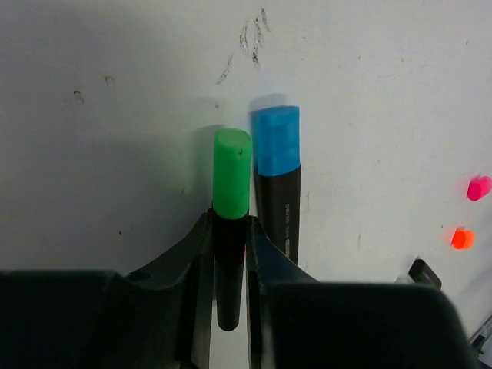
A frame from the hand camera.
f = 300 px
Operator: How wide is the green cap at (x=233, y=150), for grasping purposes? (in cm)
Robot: 1.5 cm
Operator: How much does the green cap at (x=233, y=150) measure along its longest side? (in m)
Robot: 0.038 m
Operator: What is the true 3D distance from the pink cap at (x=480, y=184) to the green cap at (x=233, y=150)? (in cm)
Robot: 40.0 cm
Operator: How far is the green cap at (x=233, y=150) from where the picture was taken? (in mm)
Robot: 118 mm
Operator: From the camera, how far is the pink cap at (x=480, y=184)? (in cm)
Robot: 37.8 cm
